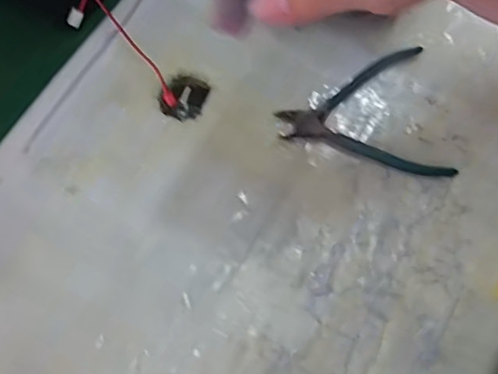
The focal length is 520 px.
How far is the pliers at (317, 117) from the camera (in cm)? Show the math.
Edges: (274, 114), (458, 171)
True size parallel to the image plane ≈ 16.1 cm
Size in the image = √((458 - 274)² + (171 - 114)²) = 193 px
Depth = focal length × true size / size in the image = 520 × 16.1 / 193 = 43.4 cm
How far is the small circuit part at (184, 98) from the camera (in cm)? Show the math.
Edges: (193, 75), (174, 118)
True size parallel to the image plane ≈ 4.0 cm
Size in the image = √((193 - 174)² + (118 - 75)²) = 47 px
Depth = focal length × true size / size in the image = 520 × 4.0 / 47 = 44.3 cm
